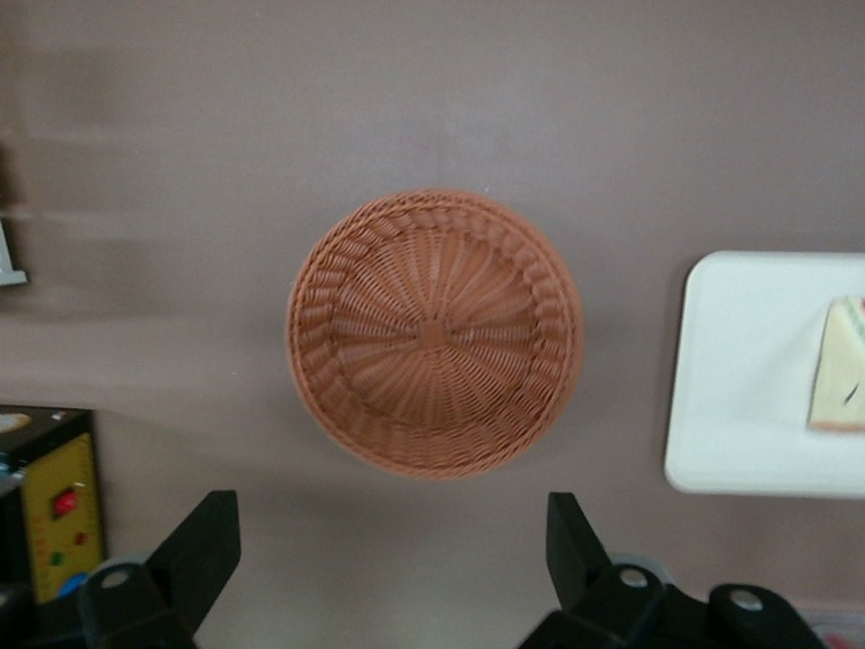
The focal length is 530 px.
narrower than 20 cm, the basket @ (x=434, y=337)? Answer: No
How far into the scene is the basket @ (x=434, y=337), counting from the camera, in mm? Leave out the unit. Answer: 557
